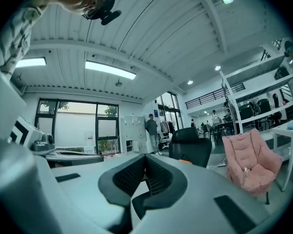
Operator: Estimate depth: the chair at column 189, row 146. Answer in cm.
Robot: 69.0 cm
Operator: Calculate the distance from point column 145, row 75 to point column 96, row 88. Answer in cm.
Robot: 185.9 cm
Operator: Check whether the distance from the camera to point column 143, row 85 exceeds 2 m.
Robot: Yep
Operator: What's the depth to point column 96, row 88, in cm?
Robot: 240.5 cm
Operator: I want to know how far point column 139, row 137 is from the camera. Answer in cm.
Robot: 282.2 cm
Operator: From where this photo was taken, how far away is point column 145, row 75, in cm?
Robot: 219.5 cm
